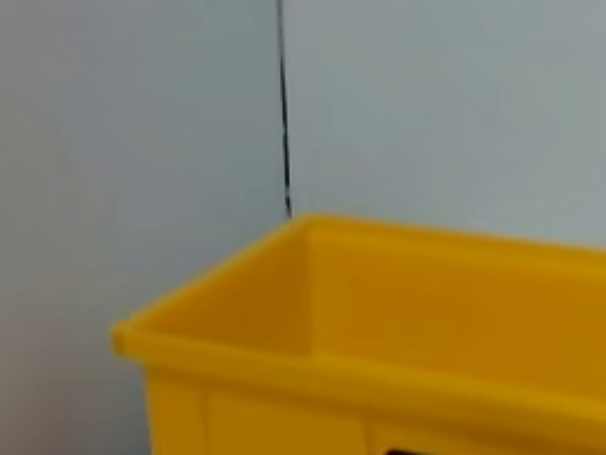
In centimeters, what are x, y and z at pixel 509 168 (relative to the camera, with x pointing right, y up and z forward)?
(11.7, 3.3, 78.1)

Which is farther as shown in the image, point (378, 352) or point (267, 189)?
point (267, 189)

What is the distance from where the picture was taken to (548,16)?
0.746 m

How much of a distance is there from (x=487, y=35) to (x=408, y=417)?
38.9 cm

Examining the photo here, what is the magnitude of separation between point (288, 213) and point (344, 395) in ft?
1.358

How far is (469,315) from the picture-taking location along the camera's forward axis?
0.536 meters

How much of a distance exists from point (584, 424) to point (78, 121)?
30.3cm

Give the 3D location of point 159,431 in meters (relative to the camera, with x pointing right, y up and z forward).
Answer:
(-0.049, -0.070, 0.469)

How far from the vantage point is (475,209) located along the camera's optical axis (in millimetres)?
796

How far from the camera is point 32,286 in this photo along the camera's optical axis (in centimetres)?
58.1

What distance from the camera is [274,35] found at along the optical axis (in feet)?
2.589

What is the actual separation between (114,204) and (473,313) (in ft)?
0.626

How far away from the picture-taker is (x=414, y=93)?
78.5cm

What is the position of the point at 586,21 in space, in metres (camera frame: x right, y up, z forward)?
(0.151, 0.110, 0.739)

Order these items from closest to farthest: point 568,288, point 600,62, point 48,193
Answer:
point 568,288, point 48,193, point 600,62

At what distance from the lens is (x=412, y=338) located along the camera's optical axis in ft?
1.809

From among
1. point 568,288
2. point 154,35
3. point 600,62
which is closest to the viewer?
point 568,288

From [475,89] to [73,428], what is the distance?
0.303m

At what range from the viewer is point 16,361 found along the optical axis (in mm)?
575

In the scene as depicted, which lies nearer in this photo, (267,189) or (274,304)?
(274,304)

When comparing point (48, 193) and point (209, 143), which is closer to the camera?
point (48, 193)

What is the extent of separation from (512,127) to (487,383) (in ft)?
0.863

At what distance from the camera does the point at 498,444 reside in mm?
402
